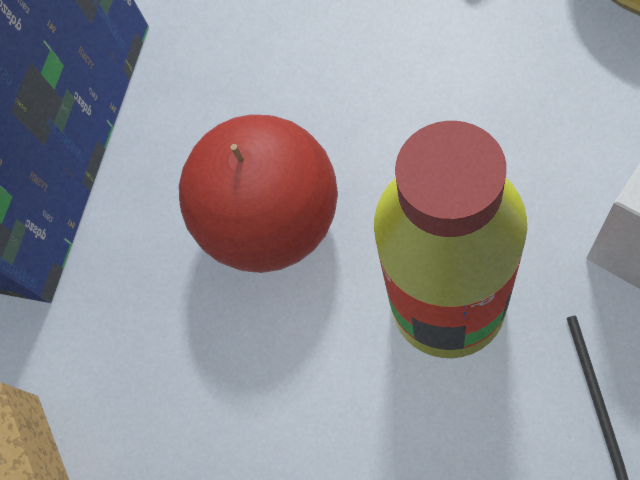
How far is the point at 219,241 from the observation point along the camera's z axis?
0.29 m

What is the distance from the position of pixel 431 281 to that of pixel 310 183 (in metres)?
0.08

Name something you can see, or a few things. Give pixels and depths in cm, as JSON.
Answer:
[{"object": "bottle", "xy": [450, 239], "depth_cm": 21.3}]

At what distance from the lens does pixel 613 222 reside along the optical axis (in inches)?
10.79

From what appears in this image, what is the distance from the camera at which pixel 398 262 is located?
0.23 m

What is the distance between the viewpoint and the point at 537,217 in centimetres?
32.5

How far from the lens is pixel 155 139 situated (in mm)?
370

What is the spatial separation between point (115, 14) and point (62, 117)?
0.07 metres

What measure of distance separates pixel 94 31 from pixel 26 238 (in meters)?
0.10

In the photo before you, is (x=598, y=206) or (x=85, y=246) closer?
(x=598, y=206)

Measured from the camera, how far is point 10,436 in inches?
11.47

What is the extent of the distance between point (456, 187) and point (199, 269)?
16.9 centimetres

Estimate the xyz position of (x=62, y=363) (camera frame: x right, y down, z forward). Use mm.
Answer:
(-115, 55, 333)

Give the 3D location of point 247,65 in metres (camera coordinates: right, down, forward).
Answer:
(-0.037, -0.088, 0.378)

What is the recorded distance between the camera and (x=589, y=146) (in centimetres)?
33.4

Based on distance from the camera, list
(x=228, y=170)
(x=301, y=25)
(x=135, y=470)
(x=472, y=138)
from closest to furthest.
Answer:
(x=472, y=138) < (x=228, y=170) < (x=135, y=470) < (x=301, y=25)

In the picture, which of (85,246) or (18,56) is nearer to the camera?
(18,56)

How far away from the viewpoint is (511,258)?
0.23 m
